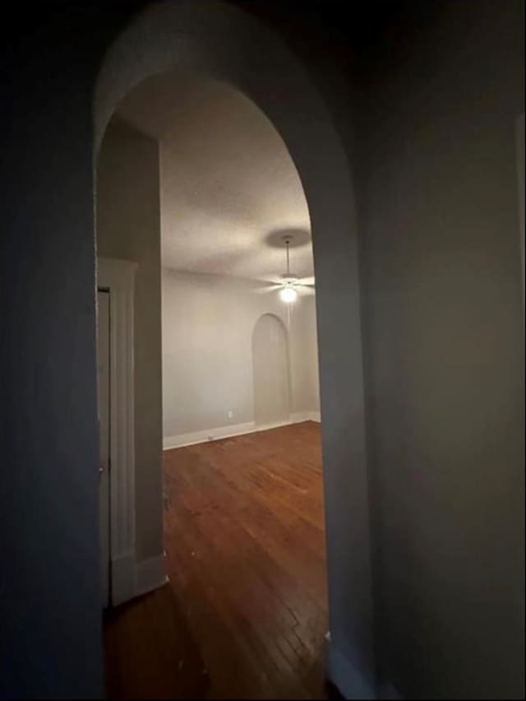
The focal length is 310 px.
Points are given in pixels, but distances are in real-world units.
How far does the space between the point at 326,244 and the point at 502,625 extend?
2.79 ft

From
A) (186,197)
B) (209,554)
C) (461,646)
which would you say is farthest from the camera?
(186,197)

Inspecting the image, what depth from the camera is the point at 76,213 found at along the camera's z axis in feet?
1.91

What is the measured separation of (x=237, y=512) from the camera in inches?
99.1

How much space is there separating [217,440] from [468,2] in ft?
17.2

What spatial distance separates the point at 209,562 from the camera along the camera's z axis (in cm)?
129

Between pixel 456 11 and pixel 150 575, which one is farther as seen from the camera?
pixel 150 575

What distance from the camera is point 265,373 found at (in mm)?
6086

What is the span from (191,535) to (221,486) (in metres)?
1.13

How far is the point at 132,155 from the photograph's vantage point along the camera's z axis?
150 centimetres

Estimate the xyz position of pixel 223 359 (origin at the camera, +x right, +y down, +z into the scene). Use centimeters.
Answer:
(-70, 17, 542)

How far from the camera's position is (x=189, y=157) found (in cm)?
210

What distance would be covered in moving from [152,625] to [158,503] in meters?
1.05

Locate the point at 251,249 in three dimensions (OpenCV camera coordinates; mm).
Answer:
(-141, -1279, 3920)

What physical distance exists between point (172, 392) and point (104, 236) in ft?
11.9

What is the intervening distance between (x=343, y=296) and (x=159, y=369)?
4.23ft

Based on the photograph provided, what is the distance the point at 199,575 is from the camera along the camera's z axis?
3.90 feet

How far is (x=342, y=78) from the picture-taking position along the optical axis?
832mm

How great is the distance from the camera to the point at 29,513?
56 cm

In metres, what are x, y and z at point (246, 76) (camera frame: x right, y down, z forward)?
(-0.05, -0.81, 0.91)

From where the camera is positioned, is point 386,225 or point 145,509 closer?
point 386,225

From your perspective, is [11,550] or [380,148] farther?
[380,148]

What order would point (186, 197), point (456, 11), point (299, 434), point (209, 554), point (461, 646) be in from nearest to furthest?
point (461, 646), point (456, 11), point (209, 554), point (186, 197), point (299, 434)
